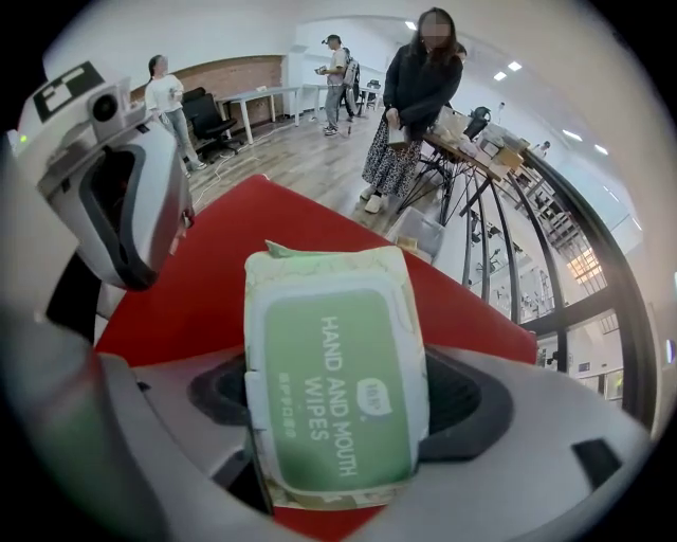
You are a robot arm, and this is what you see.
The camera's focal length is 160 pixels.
Is pixel (417, 251) farther from the camera than pixel (449, 335), or is it the other way around?
Answer: pixel (417, 251)
is pixel (371, 211) more distant from the lens than pixel (432, 179)
Answer: No.
Could you estimate how far pixel (246, 168) is from the camera? (Unit: m) Number only.
Answer: 1.584
Tell me whether pixel (379, 187) is closer to the camera than pixel (206, 233).
Answer: No.
